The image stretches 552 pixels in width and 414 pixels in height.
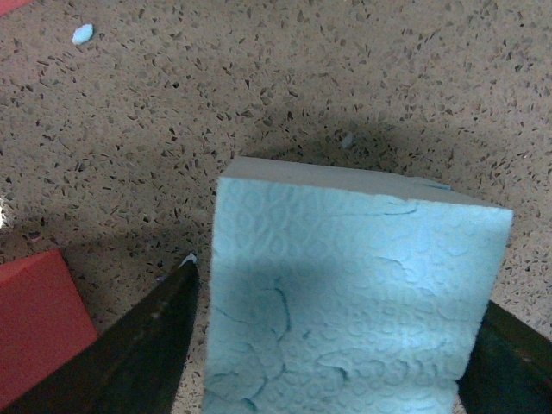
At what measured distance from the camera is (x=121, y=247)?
128 millimetres

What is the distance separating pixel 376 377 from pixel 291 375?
1.9cm

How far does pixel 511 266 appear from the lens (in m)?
0.15

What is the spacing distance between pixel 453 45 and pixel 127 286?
0.15 meters

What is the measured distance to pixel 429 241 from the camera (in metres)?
0.07

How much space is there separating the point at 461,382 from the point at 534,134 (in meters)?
0.11

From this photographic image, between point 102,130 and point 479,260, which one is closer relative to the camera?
point 479,260

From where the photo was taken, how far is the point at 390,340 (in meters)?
0.07

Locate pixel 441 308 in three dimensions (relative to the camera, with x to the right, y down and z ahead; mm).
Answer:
(36, 21, 74)

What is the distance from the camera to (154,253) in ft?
0.42

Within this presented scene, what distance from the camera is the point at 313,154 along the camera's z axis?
0.415 ft

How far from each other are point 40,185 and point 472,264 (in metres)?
0.14

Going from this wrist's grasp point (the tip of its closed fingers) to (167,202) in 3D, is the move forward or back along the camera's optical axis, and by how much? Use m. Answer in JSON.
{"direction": "forward", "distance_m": 0.025}

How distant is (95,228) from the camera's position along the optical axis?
0.12 m

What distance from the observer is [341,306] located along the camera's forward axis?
0.07 meters

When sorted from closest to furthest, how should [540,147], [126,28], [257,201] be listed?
1. [257,201]
2. [126,28]
3. [540,147]

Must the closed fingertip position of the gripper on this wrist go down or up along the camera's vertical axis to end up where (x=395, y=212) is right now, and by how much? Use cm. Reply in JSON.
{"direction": "up", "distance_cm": 1.8}

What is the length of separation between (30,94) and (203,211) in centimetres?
7.0

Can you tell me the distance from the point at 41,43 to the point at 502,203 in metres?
0.18

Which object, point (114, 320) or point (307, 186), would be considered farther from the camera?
point (114, 320)

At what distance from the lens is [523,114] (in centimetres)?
13.4

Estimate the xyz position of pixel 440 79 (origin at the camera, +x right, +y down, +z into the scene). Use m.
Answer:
(0.062, -0.049, 0.128)

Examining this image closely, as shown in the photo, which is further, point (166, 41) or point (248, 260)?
point (166, 41)

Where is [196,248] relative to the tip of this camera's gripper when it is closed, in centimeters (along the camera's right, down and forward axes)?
(-4.0, -0.4, 2.9)

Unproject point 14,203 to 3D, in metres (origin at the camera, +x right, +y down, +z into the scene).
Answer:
(-0.092, -0.003, 0.121)

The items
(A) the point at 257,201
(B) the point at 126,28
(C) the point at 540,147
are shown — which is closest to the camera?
(A) the point at 257,201

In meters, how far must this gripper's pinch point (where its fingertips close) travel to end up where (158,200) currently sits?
0.06
